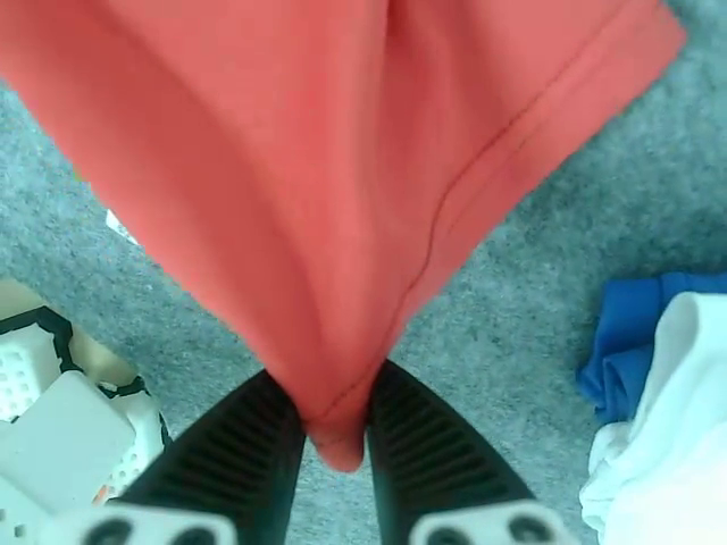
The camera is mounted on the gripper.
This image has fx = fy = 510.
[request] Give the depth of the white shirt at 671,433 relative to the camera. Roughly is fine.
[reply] ~150 millimeters
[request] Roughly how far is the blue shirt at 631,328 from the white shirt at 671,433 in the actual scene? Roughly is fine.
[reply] ~34 millimeters
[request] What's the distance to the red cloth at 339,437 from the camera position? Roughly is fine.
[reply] ~122 millimeters
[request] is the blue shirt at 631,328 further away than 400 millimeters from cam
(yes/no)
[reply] no
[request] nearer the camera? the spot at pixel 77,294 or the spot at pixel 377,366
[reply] the spot at pixel 377,366
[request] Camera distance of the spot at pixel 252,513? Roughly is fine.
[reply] ~82 millimeters
